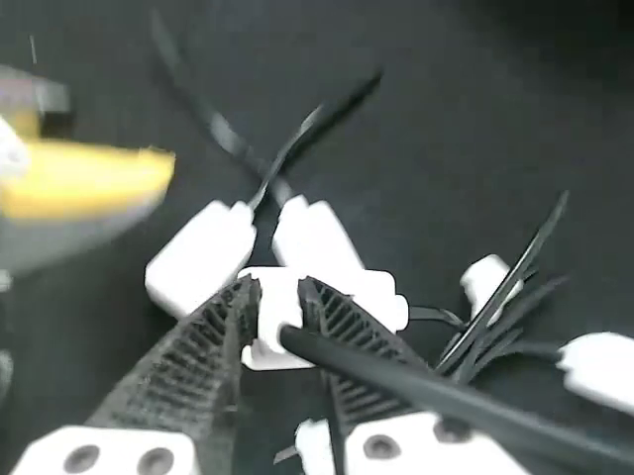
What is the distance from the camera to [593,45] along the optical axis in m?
0.322

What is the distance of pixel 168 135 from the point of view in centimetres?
24.7

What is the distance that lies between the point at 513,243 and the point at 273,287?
178 millimetres

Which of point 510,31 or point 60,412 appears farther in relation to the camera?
point 510,31

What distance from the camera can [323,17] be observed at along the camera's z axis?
0.292m

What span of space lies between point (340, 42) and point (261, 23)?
0.167 feet

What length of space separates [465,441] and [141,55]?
0.860ft

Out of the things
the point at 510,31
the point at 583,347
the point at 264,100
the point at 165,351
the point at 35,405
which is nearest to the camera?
the point at 165,351

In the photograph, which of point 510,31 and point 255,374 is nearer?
point 255,374

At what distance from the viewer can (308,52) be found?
28.0cm

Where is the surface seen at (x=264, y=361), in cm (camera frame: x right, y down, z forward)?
(-1.4, 3.8, 13.1)

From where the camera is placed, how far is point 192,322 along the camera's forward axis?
10.7 cm

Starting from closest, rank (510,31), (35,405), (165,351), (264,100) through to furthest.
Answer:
1. (165,351)
2. (35,405)
3. (264,100)
4. (510,31)

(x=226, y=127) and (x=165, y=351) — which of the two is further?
(x=226, y=127)

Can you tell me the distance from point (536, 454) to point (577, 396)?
0.194m

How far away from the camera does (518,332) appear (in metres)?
0.238

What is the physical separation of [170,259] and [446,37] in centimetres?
23.1

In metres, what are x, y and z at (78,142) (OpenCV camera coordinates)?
(-0.122, -0.046, 0.237)

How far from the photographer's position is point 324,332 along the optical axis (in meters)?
0.108

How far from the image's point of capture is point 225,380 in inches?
3.59

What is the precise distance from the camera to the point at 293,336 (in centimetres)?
10.6

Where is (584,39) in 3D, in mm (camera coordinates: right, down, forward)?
(196, -137, 322)

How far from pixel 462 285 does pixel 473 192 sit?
0.058m
